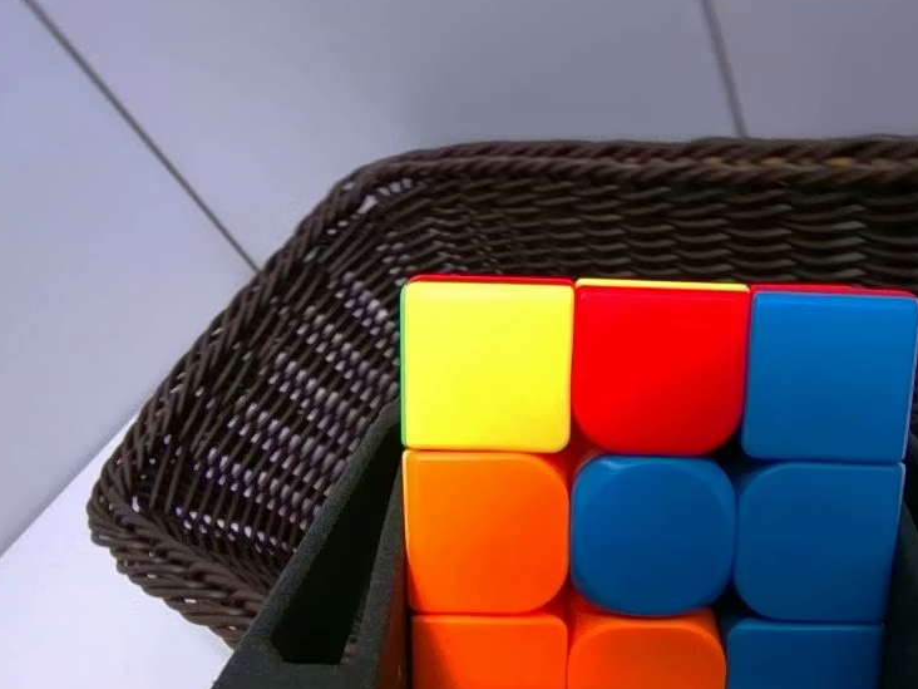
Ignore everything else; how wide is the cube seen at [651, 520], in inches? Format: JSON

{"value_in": 0.8}

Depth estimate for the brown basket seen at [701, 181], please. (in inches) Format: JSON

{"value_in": 10.2}

